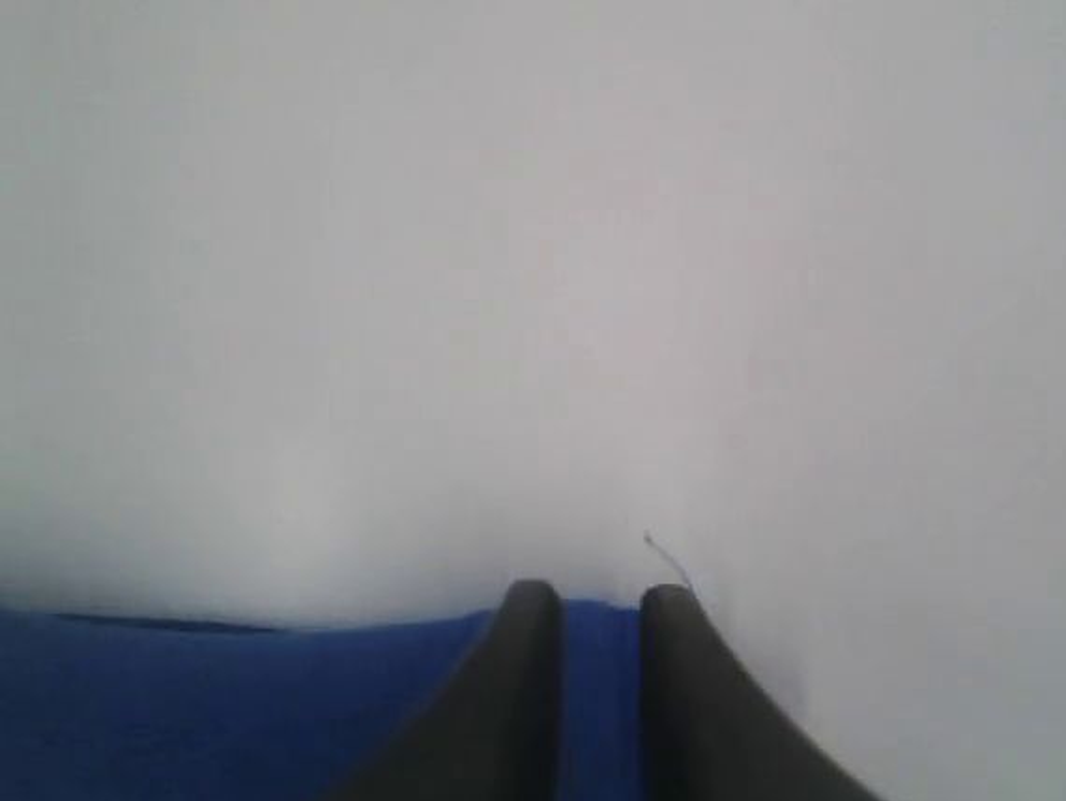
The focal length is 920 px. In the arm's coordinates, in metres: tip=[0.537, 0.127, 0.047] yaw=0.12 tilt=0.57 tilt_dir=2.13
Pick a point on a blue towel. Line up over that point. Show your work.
Blue towel: at (159, 747)
Where the gripper would land: (650, 631)
Offset right in the image ~ -0.083 m
Offset up in the image ~ -0.021 m
Image right, in the arm's axes = (cos(yaw), sin(yaw)) = (cos(0.12), sin(0.12)) = (0.993, 0.120)
Image up, in the arm's axes = (-sin(yaw), cos(yaw)) = (-0.120, 0.993)
Move = offset right * image right + offset up * image up = -0.083 * (0.993, 0.120) + (-0.021) * (-0.120, 0.993) = (-0.080, -0.031) m
Goal = tip + move = (0.537, 0.127) + (-0.080, -0.031) = (0.457, 0.096) m
Distance to move = sqrt((-0.080)**2 + (-0.031)**2) = 0.086 m
Lined up before moving (within 0.02 m)? 0.086 >= 0.02, so no
